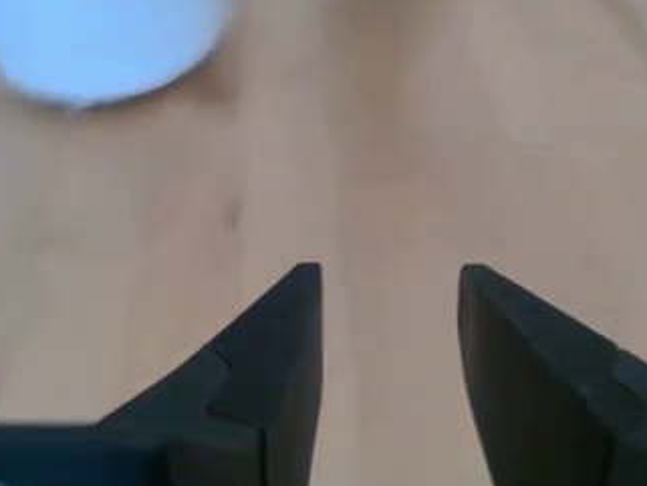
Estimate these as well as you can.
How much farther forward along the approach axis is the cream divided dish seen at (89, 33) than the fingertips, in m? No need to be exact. 0.22 metres
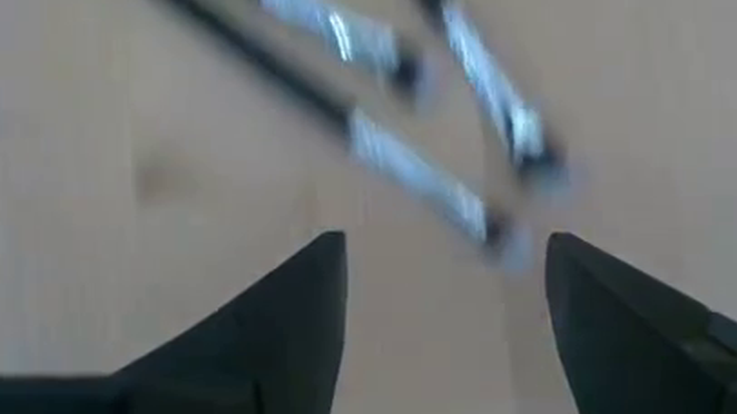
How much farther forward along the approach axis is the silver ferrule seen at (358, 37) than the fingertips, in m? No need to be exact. 0.07 metres
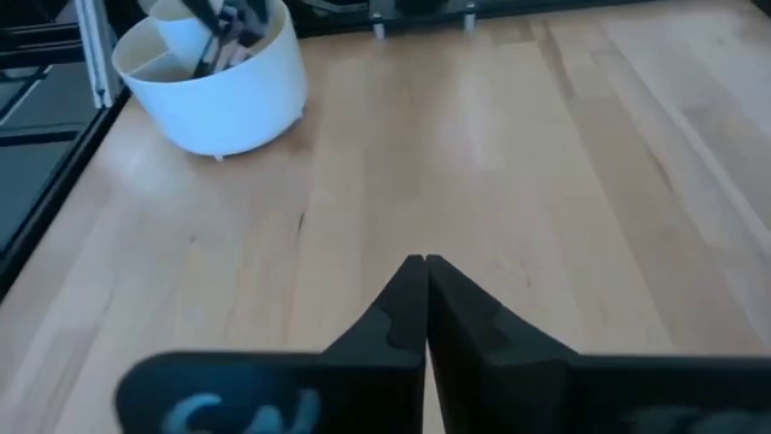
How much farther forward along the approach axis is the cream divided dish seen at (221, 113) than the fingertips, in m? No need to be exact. 0.23 metres
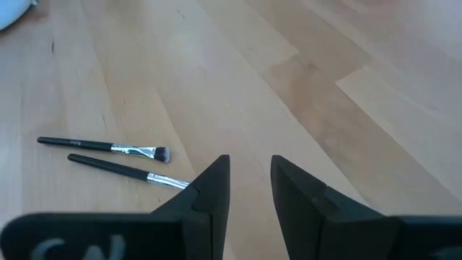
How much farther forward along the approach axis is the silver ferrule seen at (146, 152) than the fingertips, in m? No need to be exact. 0.08 metres
